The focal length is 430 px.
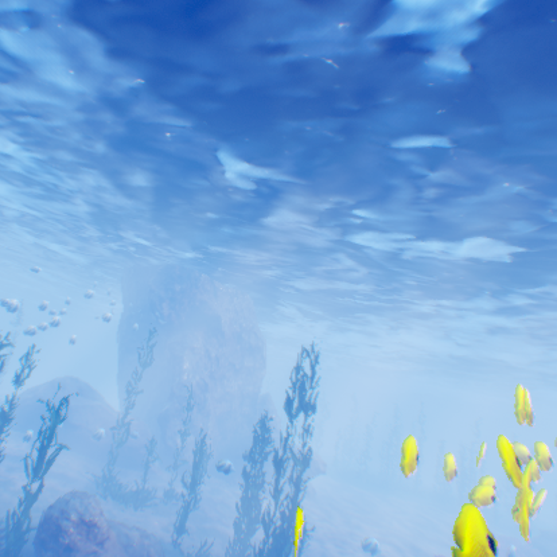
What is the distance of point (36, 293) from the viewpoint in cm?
6798

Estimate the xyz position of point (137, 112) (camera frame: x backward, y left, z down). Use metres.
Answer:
(-12.23, 4.25, -4.99)

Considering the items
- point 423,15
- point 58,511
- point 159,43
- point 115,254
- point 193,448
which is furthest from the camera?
point 115,254

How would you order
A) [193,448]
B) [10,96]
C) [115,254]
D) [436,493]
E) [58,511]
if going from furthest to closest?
[436,493]
[115,254]
[193,448]
[10,96]
[58,511]

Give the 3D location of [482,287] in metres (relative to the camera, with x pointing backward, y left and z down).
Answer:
(-21.60, -9.28, 0.34)

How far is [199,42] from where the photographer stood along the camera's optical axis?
30.3 ft

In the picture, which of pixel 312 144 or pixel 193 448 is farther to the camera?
pixel 193 448

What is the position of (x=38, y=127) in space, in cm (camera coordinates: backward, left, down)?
(-1405, 855, -538)

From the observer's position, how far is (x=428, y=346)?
127 ft

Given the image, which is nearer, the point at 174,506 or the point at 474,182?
the point at 474,182

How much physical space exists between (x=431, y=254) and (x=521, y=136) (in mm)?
8448

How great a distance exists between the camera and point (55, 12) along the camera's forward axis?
894cm

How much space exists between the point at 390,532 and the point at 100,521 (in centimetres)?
2002

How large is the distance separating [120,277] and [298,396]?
2384cm

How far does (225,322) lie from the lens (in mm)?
29994

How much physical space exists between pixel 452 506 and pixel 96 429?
3687 centimetres

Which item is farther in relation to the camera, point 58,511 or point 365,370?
point 365,370

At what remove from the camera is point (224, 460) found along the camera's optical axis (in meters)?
16.2

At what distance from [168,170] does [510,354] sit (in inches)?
1190

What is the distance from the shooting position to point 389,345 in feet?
139

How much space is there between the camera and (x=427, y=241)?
57.9 feet

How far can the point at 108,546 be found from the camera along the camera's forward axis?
11.8 meters

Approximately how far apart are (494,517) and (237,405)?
25752mm
